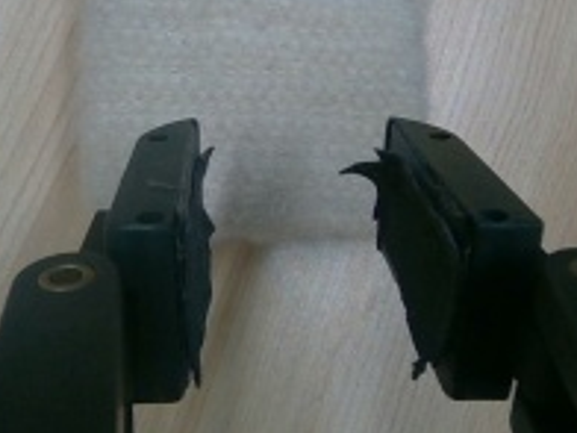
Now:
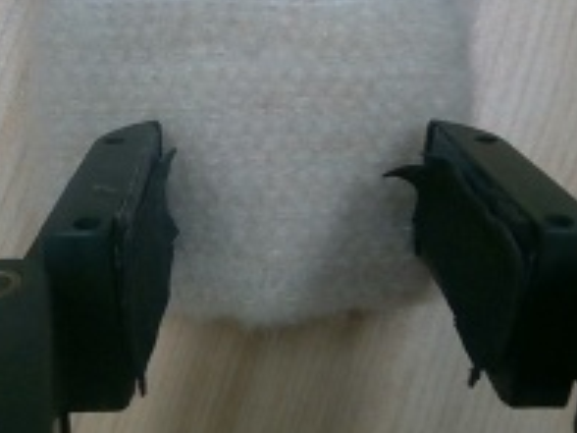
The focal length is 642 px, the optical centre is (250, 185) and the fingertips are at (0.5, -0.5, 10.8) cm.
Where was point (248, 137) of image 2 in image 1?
[256, 90]
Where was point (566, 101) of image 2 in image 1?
[496, 87]
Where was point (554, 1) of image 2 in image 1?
[488, 9]
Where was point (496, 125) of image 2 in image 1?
[443, 103]
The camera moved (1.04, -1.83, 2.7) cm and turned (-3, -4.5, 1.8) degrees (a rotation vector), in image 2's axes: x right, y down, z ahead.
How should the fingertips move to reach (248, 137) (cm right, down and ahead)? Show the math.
Match in image 1: (256, 90)
Lens distortion: small
Without the rotation = (256, 90) rotated by (3, 4.5, -1.8) degrees = (303, 54)
Parallax in y = 54 - 137 = -83 px
Pixels from centre = 54 - 185 = -131 px
Depth = (focal length * move down - pixels from centre * move ahead) / parallax = (642 * (-1.83) - (-131) * 2.7) / (-83) = (-1174.86 - (-353.7)) / (-83) = -821.16 / (-83) = 9.9 cm
Right of the camera = (x - centre x) * depth / focal length = (248 - 250) * 9.9 / 642 = 0.0 cm
Down from the camera = (y - centre y) * depth / focal length = (137 - 185) * 9.9 / 642 = -0.7 cm
Offset = (right, down, depth) - fingertips = (0.0, -0.7, 9.9) - (0.5, -0.5, 10.8) = (-0.5, -0.2, -0.9) cm
Between the fingers? yes
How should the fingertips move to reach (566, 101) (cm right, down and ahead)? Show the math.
Match in image 1: (496, 87)
Lens distortion: small
Without the rotation = (496, 87) rotated by (3, 4.5, -1.8) degrees = (555, 39)
Parallax in y = 39 - 101 = -62 px
Pixels from centre = 39 - 185 = -146 px
Depth = (focal length * move down - pixels from centre * move ahead) / parallax = (642 * (-1.83) - (-146) * 2.7) / (-62) = (-1174.86 - (-394.2)) / (-62) = -780.66 / (-62) = 12.6 cm
Right of the camera = (x - centre x) * depth / focal length = (566 - 250) * 12.6 / 642 = 6.2 cm
Down from the camera = (y - centre y) * depth / focal length = (101 - 185) * 12.6 / 642 = -1.6 cm
Offset = (right, down, depth) - fingertips = (6.2, -1.6, 12.6) - (0.5, -0.5, 10.8) = (5.7, -1.1, 1.8) cm
Between the fingers? no
